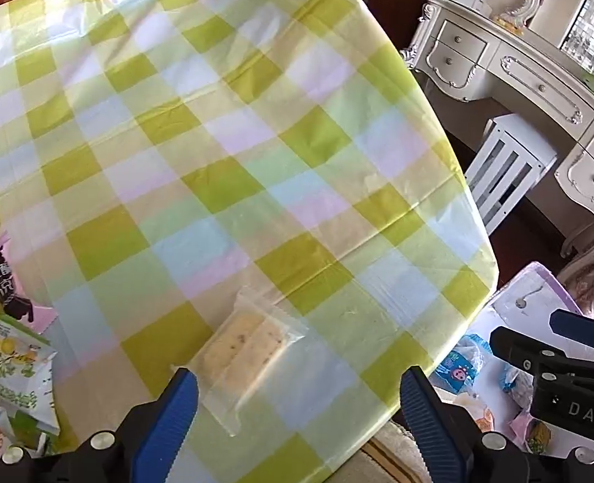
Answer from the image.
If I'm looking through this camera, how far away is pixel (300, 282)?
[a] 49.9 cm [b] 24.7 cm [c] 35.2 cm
b

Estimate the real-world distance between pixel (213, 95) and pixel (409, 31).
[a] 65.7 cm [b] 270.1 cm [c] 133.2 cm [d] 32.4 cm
c

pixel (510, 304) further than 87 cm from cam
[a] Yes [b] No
b

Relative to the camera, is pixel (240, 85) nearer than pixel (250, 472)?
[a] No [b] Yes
a

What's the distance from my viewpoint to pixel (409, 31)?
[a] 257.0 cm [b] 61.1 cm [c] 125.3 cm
c

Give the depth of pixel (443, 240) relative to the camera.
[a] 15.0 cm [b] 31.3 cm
b

